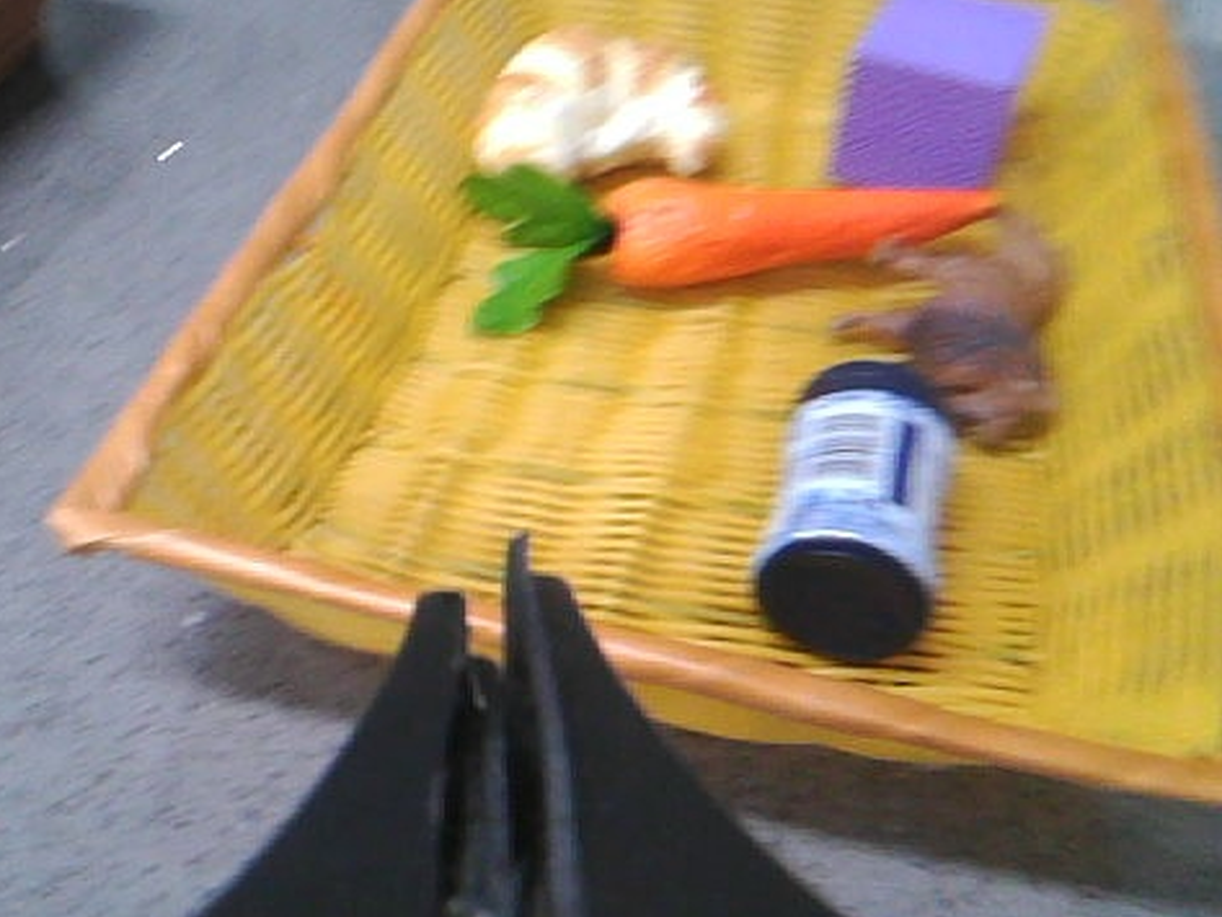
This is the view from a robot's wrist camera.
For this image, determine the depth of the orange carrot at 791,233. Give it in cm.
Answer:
45.5cm.
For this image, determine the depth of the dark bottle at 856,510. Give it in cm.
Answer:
32.9cm.
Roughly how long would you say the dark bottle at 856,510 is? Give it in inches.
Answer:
3.4in.
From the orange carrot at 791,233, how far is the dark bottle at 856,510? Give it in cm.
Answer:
15.1cm.
